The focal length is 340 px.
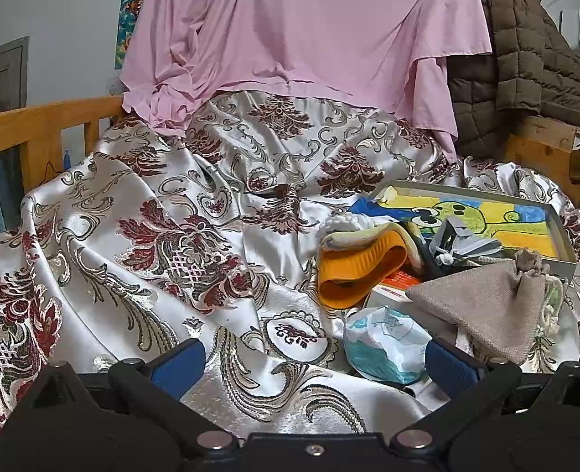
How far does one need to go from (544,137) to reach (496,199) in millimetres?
355

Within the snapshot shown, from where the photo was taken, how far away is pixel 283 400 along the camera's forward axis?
0.19m

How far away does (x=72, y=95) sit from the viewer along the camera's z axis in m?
1.13

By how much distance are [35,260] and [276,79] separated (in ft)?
2.98

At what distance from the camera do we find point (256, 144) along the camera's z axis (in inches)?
29.02

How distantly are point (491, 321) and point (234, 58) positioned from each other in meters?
1.16

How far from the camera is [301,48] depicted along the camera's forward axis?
3.477 feet

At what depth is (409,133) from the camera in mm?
856

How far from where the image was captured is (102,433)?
53 millimetres

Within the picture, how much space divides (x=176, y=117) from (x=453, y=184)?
0.76 meters

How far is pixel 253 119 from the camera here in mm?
815

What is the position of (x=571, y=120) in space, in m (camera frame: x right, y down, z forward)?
(0.820, -0.365, 0.711)

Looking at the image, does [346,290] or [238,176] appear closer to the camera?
[346,290]

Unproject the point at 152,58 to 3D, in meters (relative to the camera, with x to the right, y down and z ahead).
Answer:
(-0.503, -0.644, 1.044)

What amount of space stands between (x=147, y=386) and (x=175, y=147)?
2.095ft

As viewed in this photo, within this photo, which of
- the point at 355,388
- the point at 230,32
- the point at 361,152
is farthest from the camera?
the point at 230,32

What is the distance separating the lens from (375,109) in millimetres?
920

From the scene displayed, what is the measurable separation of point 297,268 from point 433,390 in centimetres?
21.9

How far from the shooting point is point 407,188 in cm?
68.9

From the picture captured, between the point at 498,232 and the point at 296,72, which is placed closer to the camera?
the point at 498,232

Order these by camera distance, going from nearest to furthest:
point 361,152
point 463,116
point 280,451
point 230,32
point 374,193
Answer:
1. point 280,451
2. point 374,193
3. point 361,152
4. point 463,116
5. point 230,32

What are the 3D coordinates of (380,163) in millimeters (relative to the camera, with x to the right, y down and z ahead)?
(208, -170, 764)

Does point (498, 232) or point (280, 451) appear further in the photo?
point (498, 232)
